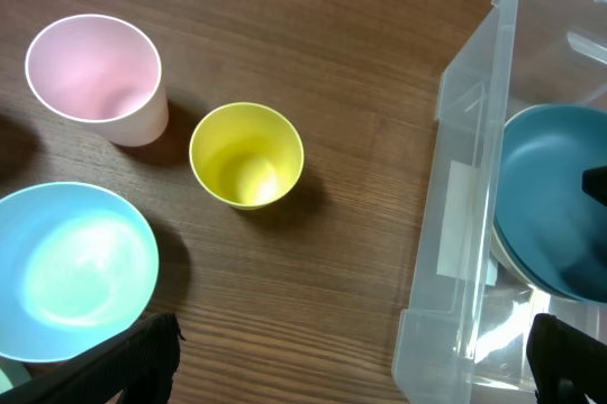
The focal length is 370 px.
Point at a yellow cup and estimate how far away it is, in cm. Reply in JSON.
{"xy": [246, 155], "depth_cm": 32.6}
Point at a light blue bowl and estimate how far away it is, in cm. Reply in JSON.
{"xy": [68, 269], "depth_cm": 27.9}
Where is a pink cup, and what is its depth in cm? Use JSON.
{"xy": [96, 76], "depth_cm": 28.4}
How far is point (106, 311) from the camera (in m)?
0.28
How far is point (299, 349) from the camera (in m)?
0.32
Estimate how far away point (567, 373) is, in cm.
7.9
